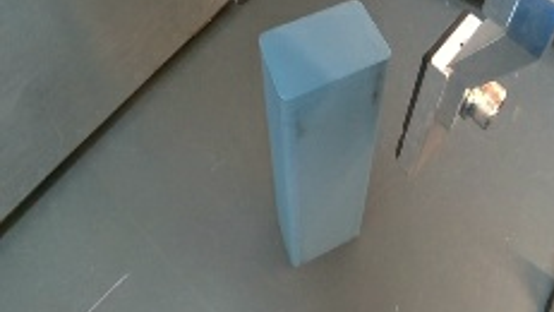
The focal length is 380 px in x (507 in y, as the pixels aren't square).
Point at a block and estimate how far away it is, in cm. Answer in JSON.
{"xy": [324, 73], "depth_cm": 12.4}
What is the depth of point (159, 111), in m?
0.249
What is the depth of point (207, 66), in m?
0.267
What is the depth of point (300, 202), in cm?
15.9
